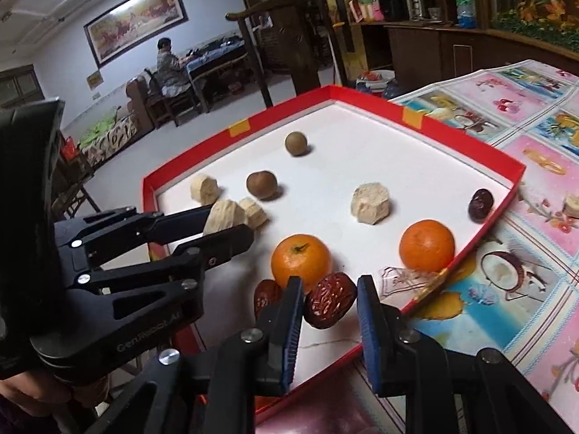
Question: Is the red-walled white tray @ x=364, y=139 located up or down from the wrinkled red date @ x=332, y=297, as seen in the picture?
Answer: up

Question: is the wrinkled red date narrow enough for a gripper opening of 4 cm? Return a boolean.
Answer: true

Question: compared to the red-walled white tray @ x=364, y=139, is the wrinkled red date closer to or farther from the camera?
Answer: closer

